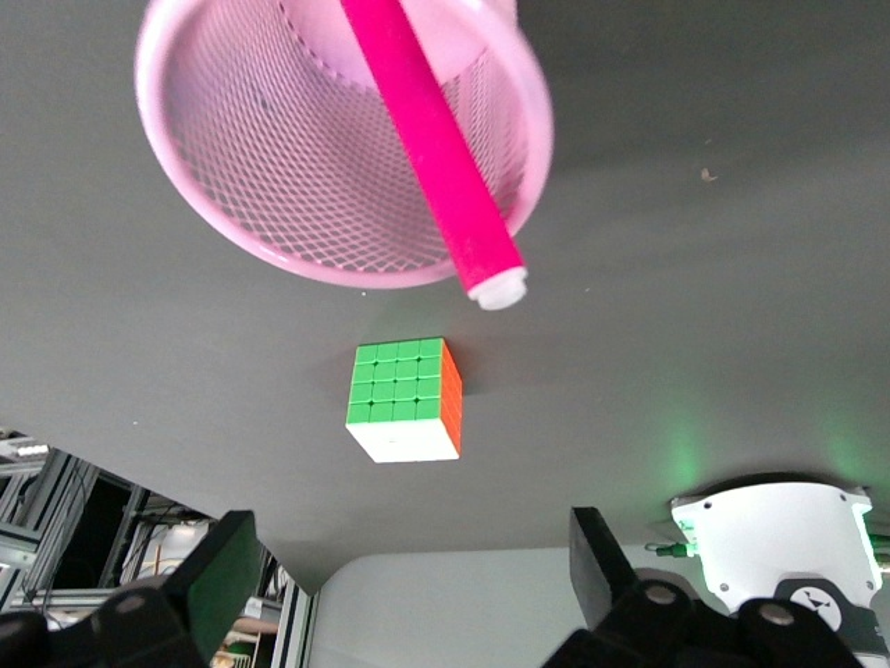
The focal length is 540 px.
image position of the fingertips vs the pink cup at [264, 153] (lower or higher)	lower
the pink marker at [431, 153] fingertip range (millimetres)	113
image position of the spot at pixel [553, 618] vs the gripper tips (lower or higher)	lower
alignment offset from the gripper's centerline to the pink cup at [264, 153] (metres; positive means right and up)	[-0.044, 0.117]
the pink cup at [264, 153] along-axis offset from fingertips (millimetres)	5
